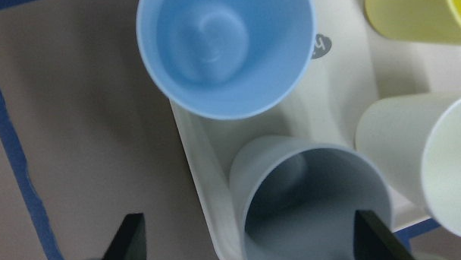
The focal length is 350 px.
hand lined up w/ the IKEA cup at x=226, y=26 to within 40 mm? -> no
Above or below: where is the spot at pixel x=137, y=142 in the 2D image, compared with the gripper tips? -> above
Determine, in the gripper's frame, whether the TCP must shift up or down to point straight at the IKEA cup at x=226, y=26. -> up
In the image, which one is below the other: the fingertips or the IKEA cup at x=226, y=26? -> the fingertips
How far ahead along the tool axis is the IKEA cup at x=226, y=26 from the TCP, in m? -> around 0.078 m
